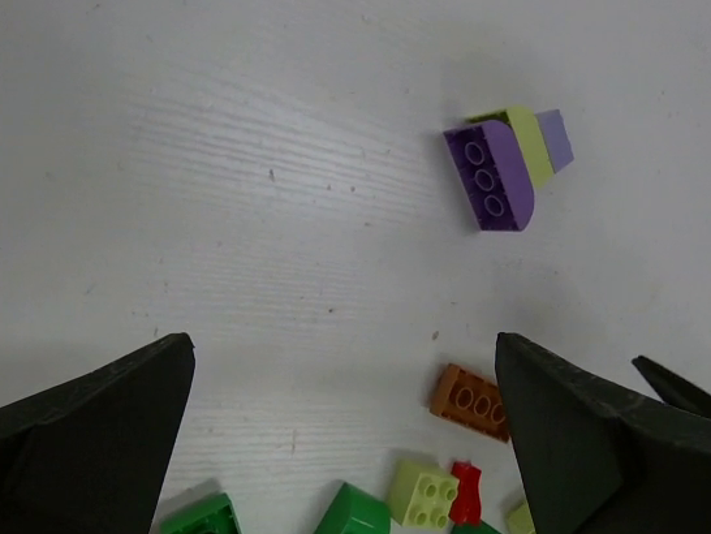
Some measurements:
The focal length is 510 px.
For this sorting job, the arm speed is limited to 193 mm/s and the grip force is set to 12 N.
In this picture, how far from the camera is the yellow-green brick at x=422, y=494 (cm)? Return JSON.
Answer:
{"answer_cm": 27.2}
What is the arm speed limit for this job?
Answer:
The arm speed limit is 193 mm/s.
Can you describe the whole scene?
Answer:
Toy bricks lie on a whitish, slightly marked surface, with a purple, lime and lavender group toward the upper right. A brown brick and several green, lime and red pieces sit lower down. Two dark gripper fingers reach in from the lower left and lower right.
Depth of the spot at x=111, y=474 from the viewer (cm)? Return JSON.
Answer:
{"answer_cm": 10.2}
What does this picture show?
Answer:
It shows colorful toy building bricks on a pale surface, seen between two dark gripper fingers.
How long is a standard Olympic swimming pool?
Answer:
A standard Olympic swimming pool is 50 meters long.
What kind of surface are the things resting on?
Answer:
They are on a pale, whitish surface with small dark specks and faint streaks.
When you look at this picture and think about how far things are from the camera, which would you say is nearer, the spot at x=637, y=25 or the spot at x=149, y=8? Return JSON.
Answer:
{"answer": "spot at x=149, y=8"}
